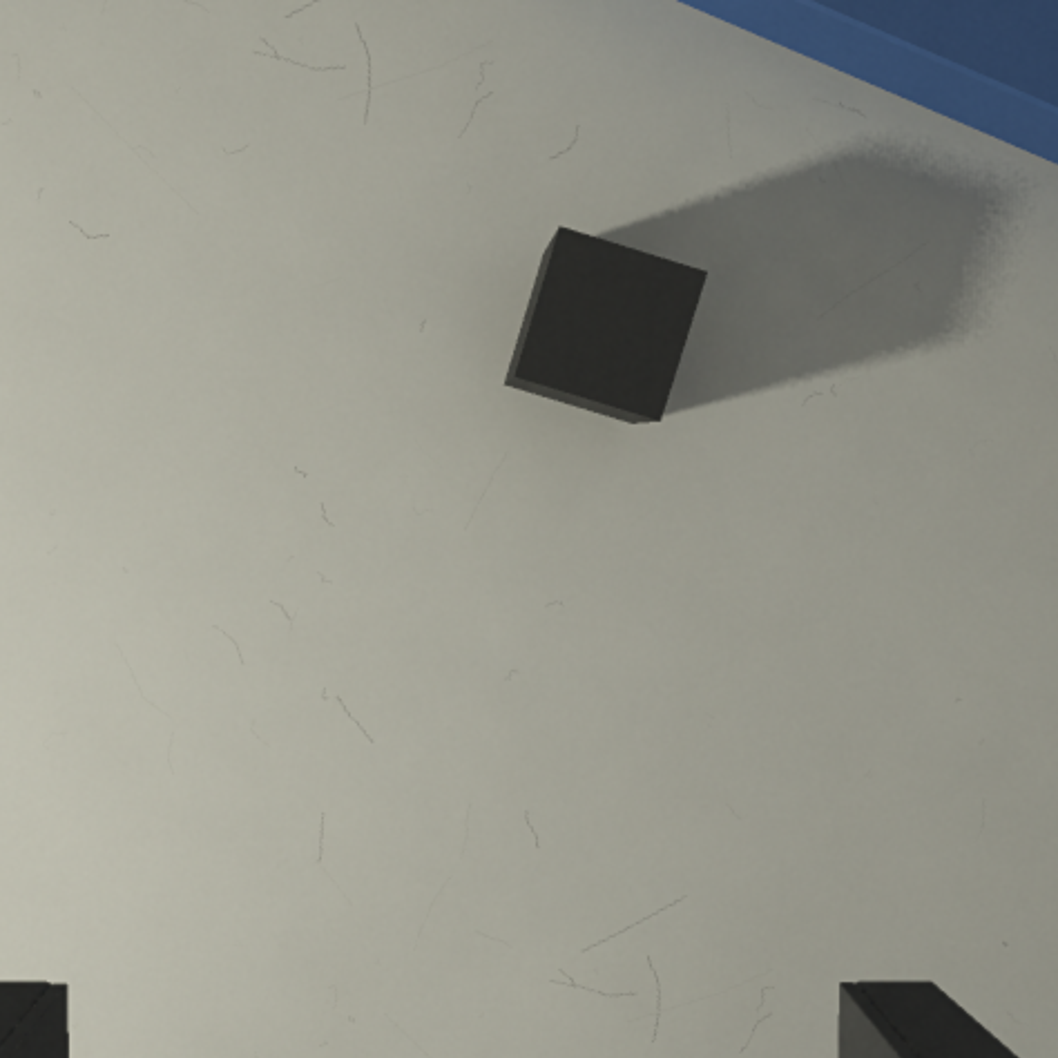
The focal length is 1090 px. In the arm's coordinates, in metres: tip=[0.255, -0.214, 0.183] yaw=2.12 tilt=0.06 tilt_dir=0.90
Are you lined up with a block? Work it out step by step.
Block: pixel (606, 326)
Where the gripper would land: (440, 726)
Gap right in the image ≈ 0.030 m
Gap up in the image ≈ 0.081 m
Image right, in the arm's axes = (cos(yaw), sin(yaw)) = (cos(2.12), sin(2.12)) = (-0.522, 0.853)
Image up, in the arm's axes = (-sin(yaw), cos(yaw)) = (-0.853, -0.522)
Move = gap right * image right + gap up * image up = 0.030 * (-0.522, 0.853) + 0.081 * (-0.853, -0.522) = (-0.085, -0.017) m
Target = tip + move = (0.255, -0.214) + (-0.085, -0.017) = (0.170, -0.231) m
Distance to move = sqrt((-0.085)^2 + (-0.017)^2) = 0.087 m
Lined up (within 0.02 m)? 0.087 >= 0.02, so no
